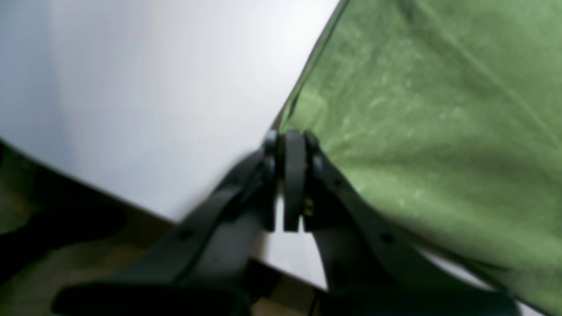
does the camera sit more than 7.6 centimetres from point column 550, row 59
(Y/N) Y
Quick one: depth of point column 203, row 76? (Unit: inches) About 5.0 inches.
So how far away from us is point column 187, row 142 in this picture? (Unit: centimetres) Depth: 13.1 centimetres.
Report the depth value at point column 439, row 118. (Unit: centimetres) Somewhere near 14.2 centimetres.
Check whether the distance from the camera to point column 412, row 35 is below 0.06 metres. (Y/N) N
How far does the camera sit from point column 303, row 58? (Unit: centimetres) The depth is 13.4 centimetres.
